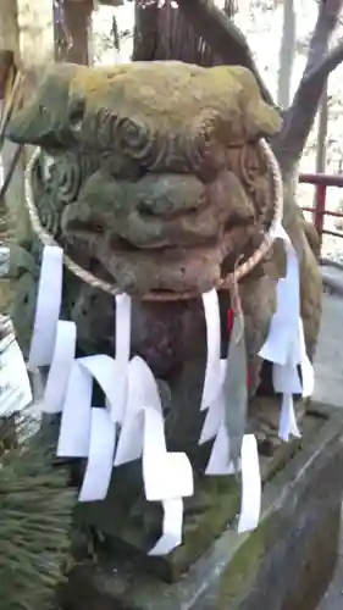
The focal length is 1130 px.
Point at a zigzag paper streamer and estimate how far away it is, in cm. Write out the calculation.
Location: (288, 343)
Opposite edges: (281, 226), (288, 438)
Size in the image = √((288 − 281)² + (438 − 226)²) = 212 px
Real size ≈ 33.0 cm
Distance = focal length × real size / size in the image = 1130 × 33.0 / 212 = 175.9 cm
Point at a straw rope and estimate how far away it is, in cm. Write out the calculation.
Location: (167, 295)
Opposite edges: (43, 242), (275, 232)
Size in the image = √((275 − 43)² + (242 − 232)²) = 232 px
Real size ≈ 33.1 cm
Distance = focal length × real size / size in the image = 1130 × 33.1 / 232 = 161.2 cm
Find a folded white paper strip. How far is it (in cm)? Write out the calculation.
Location: (223, 443)
Opposite edges: (204, 301), (250, 528)
Size in the image = √((250 − 204)² + (528 − 301)²) = 232 px
Real size ≈ 34.7 cm
Distance = focal length × real size / size in the image = 1130 × 34.7 / 232 = 169.0 cm
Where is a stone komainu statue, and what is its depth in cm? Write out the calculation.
Location: (159, 216)
Opposite edges: (115, 70), (214, 502)
Size in the image = √((214 − 115)² + (502 − 70)²) = 443 px
Real size ≈ 59.7 cm
Distance = focal length × real size / size in the image = 1130 × 59.7 / 443 = 152.3 cm
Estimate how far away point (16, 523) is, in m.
1.360
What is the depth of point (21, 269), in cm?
170.8
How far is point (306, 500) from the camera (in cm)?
207.7
